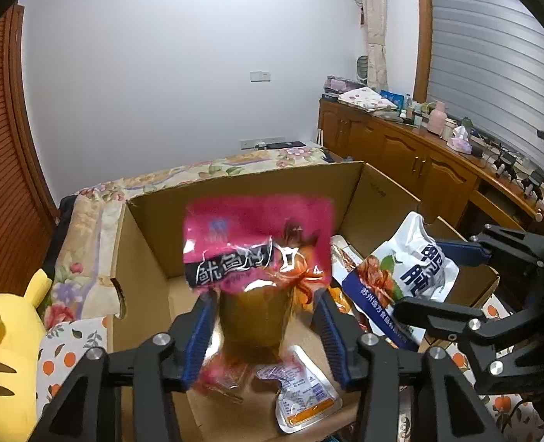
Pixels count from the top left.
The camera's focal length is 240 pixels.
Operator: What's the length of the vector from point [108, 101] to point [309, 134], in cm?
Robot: 179.2 centimetres
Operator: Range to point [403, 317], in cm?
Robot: 10.8 centimetres
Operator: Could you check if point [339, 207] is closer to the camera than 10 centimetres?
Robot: no
